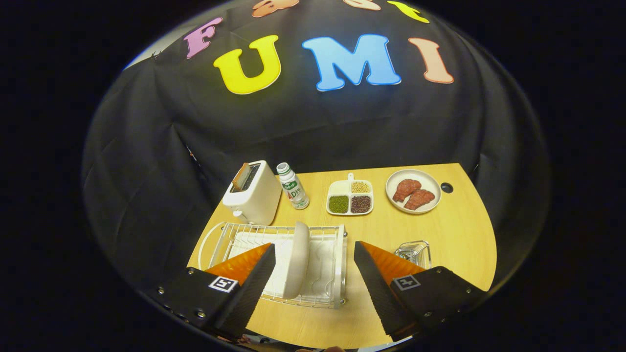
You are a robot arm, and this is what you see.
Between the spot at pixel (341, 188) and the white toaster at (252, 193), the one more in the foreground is the white toaster at (252, 193).
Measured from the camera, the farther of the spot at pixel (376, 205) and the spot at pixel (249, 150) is the spot at pixel (249, 150).
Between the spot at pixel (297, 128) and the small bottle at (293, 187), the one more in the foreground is the small bottle at (293, 187).
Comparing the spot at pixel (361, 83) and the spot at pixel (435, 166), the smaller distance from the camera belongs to the spot at pixel (361, 83).
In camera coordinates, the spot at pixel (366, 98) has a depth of 50 cm.
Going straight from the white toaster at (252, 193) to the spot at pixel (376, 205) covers 38 cm.
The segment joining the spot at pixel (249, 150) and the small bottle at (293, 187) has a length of 41 cm.
